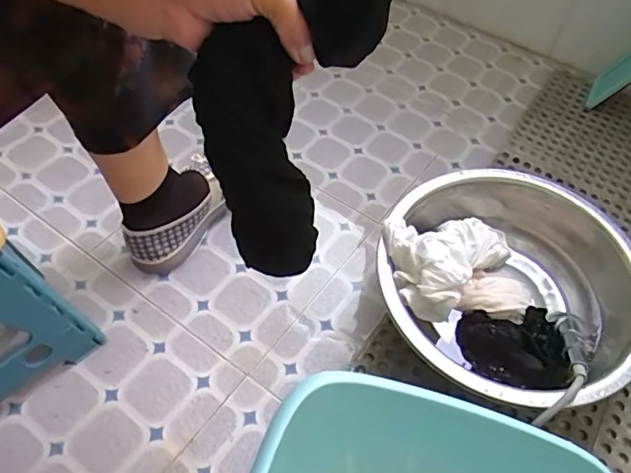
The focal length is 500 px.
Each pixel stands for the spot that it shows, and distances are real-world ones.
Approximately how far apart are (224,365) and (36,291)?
0.743 feet

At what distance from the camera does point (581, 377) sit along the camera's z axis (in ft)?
1.659

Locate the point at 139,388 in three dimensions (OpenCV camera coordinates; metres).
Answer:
(-0.212, 0.183, 0.616)

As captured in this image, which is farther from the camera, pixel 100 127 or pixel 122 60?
pixel 100 127

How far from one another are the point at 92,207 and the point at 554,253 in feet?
2.252

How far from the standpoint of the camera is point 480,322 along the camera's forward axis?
0.579 m

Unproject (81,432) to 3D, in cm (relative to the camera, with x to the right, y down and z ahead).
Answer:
(-26.6, 22.4, 58.7)

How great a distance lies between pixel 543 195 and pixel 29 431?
2.301 feet

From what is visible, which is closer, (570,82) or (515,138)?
(515,138)

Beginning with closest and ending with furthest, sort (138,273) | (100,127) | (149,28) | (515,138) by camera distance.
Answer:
1. (149,28)
2. (100,127)
3. (138,273)
4. (515,138)

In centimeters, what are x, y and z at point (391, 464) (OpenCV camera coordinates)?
(7.2, 21.5, 46.8)

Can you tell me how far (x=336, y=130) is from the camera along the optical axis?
91.4 centimetres

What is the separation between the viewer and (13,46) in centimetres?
41.5

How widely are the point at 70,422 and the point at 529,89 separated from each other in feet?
3.196

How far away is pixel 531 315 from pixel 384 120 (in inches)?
18.47

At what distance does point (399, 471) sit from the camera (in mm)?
469

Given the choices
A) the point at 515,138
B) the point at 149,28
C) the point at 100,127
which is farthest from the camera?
the point at 515,138

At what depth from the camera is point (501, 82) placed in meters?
1.020

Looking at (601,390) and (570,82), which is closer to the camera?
(601,390)

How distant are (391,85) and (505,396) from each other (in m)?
0.679

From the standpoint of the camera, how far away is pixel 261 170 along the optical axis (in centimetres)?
35.9

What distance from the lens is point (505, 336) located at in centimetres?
56.4

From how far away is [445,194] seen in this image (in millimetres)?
702
